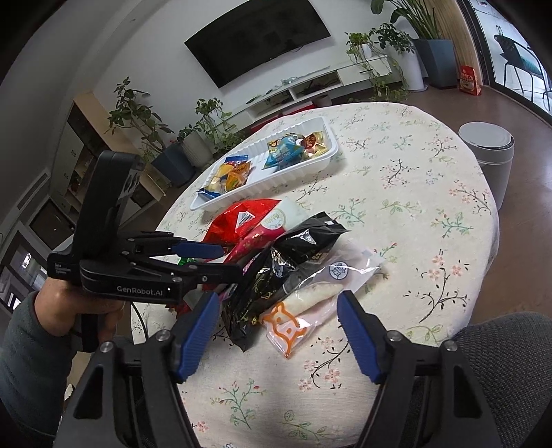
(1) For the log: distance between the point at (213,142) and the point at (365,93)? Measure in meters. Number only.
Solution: 1.80
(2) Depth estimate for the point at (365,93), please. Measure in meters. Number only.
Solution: 1.61
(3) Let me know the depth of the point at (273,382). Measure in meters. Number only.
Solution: 0.13
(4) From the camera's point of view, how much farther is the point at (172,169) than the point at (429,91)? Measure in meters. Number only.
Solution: 1.06
